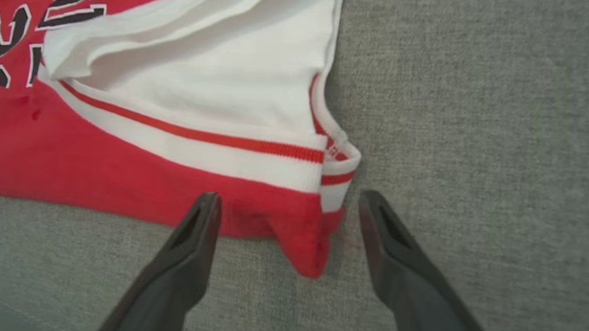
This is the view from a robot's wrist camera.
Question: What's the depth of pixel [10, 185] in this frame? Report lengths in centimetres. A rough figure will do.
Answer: Its depth is about 18 cm.

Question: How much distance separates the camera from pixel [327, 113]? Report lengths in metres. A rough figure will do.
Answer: Around 0.12 m.

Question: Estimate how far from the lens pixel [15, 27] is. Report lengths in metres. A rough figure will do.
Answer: The camera is 0.21 m from pixel [15, 27].

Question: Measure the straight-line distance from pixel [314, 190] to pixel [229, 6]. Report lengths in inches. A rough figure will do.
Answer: roughly 3 in

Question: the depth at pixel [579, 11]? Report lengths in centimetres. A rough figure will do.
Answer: Approximately 11 cm.

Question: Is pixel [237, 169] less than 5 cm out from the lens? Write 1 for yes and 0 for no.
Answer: 0

